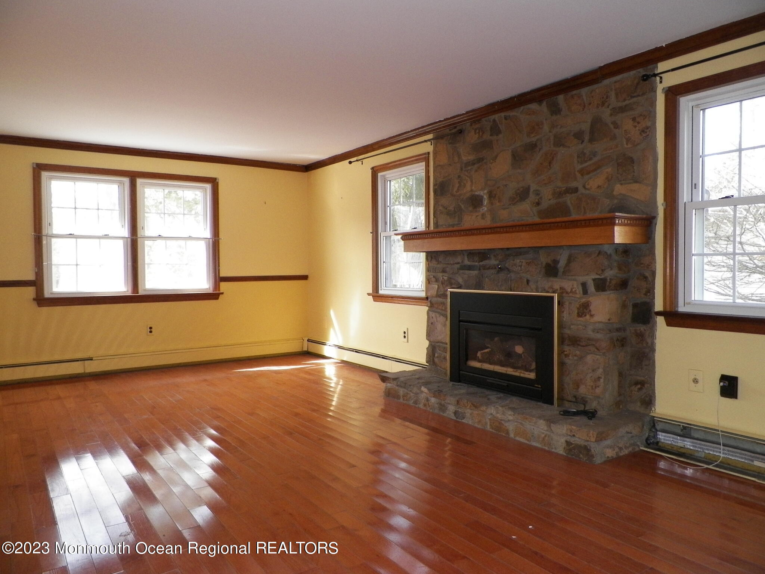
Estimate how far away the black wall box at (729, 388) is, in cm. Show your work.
Opposite edges: (728, 375), (728, 398)
True size ≈ 12.8 cm
Size in pixels = 398 - 375 = 23 px
Focal length ≈ 550 px
Depth = focal length · true size / size in pixels = 550 · 12.8 / 23 = 306.1 cm
